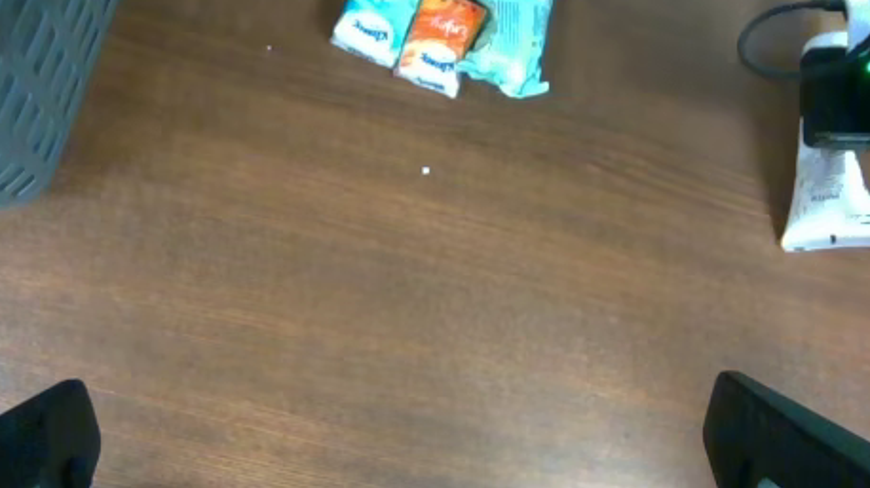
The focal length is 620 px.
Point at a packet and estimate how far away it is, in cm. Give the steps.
Location: (449, 19)
Edge pixels: (411, 30), (465, 49)
Size in the image = √((465 − 411)² + (49 − 30)²) = 57 px
Actual size ≈ 4.3 cm
Depth = focal length × actual size ÷ size in the image = 620 × 4.3 ÷ 57 = 46.8 cm
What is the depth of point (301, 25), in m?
0.480
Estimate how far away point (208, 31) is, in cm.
46.4
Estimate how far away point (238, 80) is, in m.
0.460
